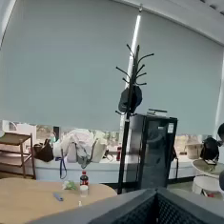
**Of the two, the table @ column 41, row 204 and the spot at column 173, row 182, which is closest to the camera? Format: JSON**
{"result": "table @ column 41, row 204"}

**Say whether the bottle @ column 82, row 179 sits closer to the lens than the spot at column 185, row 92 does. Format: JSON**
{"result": true}

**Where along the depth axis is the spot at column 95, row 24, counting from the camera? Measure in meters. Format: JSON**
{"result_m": 1.800}

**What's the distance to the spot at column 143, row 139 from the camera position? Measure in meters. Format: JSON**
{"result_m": 1.386}

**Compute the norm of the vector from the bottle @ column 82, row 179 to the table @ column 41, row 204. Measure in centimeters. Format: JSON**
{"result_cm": 33.1}

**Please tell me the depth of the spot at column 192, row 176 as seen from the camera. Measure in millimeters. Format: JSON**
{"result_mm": 1955}

